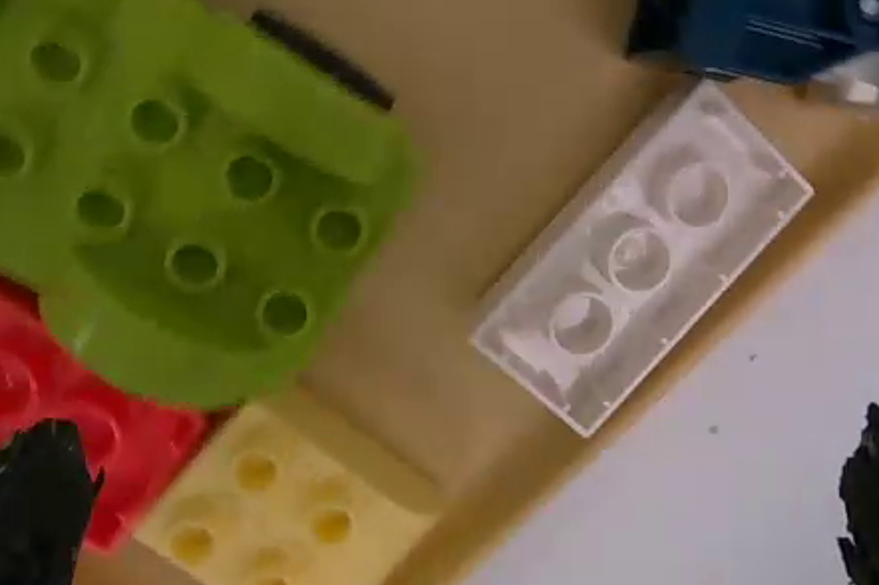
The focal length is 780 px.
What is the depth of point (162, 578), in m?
0.155
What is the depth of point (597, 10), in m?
0.150
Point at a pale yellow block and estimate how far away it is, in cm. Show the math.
Position in the image: (295, 512)
Endpoints: (203, 451), (383, 582)
Span in the image = √((383 - 203)² + (582 - 451)²) = 223 px
Real span ≈ 4.2 cm
Distance = focal length × real span / span in the image = 780 × 4.2 / 223 = 14.7 cm
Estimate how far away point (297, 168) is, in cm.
12.5
